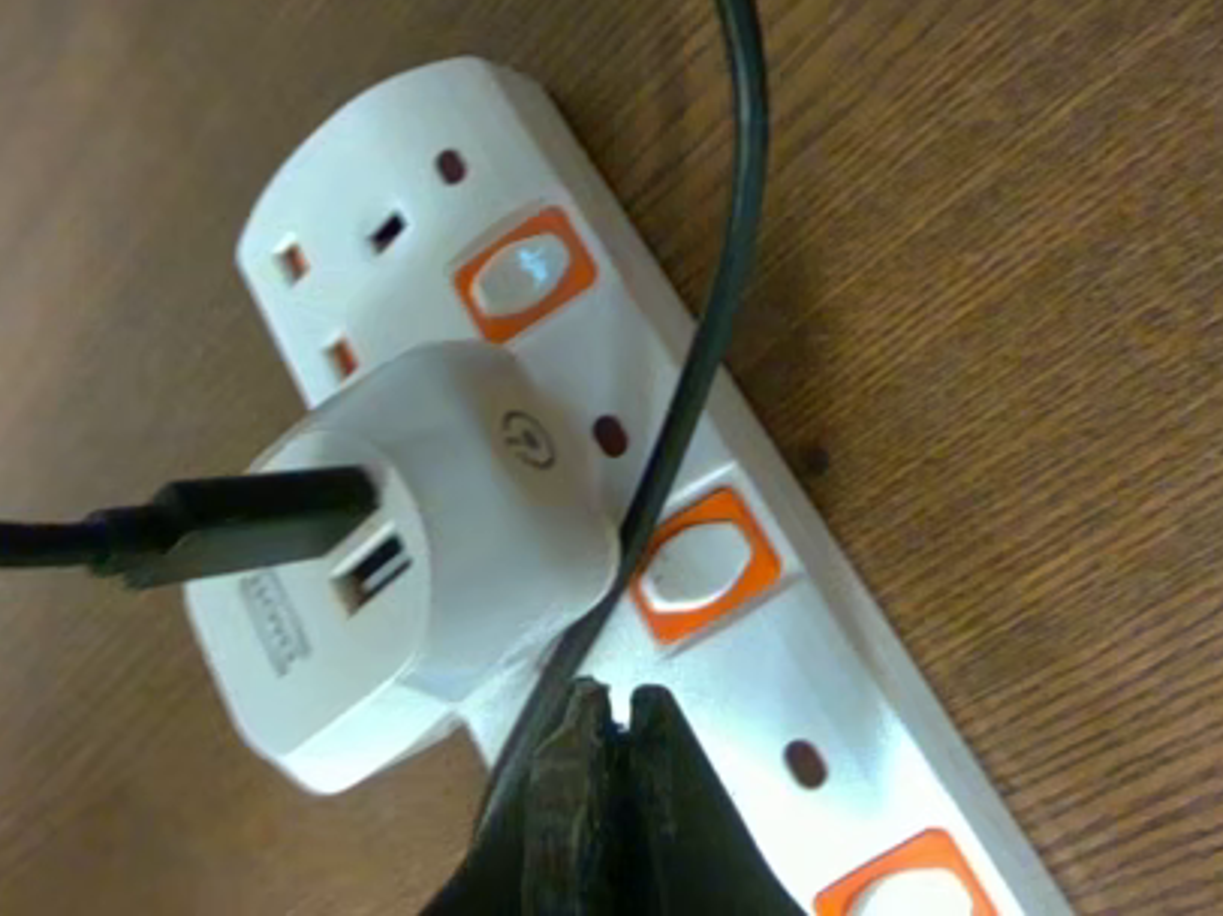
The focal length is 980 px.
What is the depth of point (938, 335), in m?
0.151
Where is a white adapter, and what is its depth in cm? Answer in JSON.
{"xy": [356, 640], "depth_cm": 13.1}
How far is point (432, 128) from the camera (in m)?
0.169
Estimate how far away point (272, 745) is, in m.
0.140
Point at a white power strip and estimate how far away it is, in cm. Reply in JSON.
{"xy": [438, 227], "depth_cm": 16.7}
